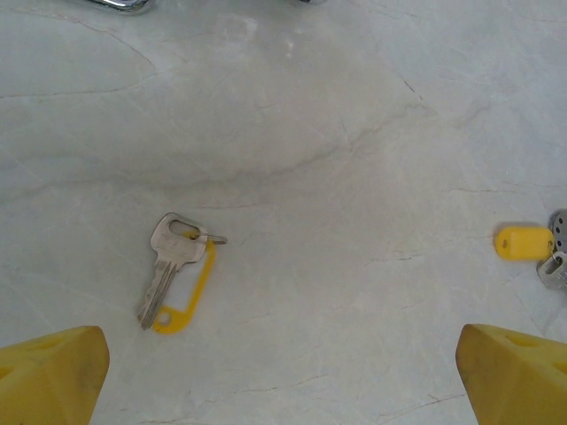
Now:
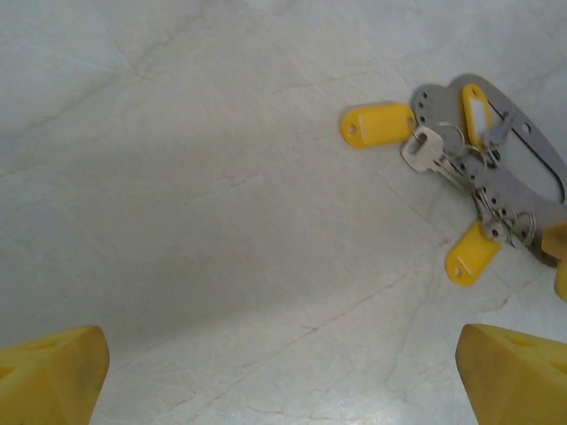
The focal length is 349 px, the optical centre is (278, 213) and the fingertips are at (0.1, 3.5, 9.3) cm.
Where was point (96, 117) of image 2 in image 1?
[318, 177]
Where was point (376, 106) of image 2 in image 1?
[525, 227]
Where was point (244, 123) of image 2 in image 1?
[418, 210]
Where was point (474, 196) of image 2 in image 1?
out of view
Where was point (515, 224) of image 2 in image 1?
out of view
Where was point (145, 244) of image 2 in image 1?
[331, 289]
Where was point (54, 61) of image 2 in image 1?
[299, 126]
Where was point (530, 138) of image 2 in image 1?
out of view
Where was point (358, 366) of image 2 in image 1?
out of view
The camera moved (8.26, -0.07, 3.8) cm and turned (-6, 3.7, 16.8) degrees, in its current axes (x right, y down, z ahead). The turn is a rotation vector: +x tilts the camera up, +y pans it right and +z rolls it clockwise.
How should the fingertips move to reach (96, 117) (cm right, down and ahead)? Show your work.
Same point in image 1: (318, 177)
Lens distortion: small
Corrected for the turn = (318, 177) rotated by (6, -3.7, -16.8) degrees = (278, 133)
Shift in x = 278 - 96 = 182 px
Pixels from centre = 278 - 278 = 0 px
Depth = (focal length * move right - pixels from centre * move ahead) / shift = (349 * 8.26 - 0 * 3.8) / 182 = (2882.74 - 0) / 182 = 2882.74 / 182 = 15.8 cm
Right of the camera = (x - centre x) * depth / focal length = (96 - 278) * 15.8 / 349 = -8.2 cm
Down from the camera = (y - centre y) * depth / focal length = (117 - 213) * 15.8 / 349 = -4.3 cm
From the fingertips = (right, down, depth) - fingertips = (-8.2, -4.3, 15.8) - (0.1, 3.5, 9.3) = (-8.3, -7.8, 6.5) cm
Between the fingers? no
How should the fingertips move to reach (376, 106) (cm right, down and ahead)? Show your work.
Same point in image 1: (525, 227)
Lens distortion: small
Corrected for the turn = (525, 227) rotated by (6, -3.7, -16.8) degrees = (484, 124)
Shift in x = 484 - 376 = 108 px
Pixels from centre = 484 - 278 = 206 px
Depth = (focal length * move right - pixels from centre * move ahead) / shift = (349 * 8.26 - 206 * 3.8) / 108 = (2882.74 - 782.8) / 108 = 2099.94 / 108 = 19.4 cm
Right of the camera = (x - centre x) * depth / focal length = (376 - 278) * 19.4 / 349 = 5.4 cm
Down from the camera = (y - centre y) * depth / focal length = (106 - 213) * 19.4 / 349 = -5.9 cm
From the fingertips = (right, down, depth) - fingertips = (5.4, -5.9, 19.4) - (0.1, 3.5, 9.3) = (5.3, -9.4, 10.1) cm
Between the fingers? no
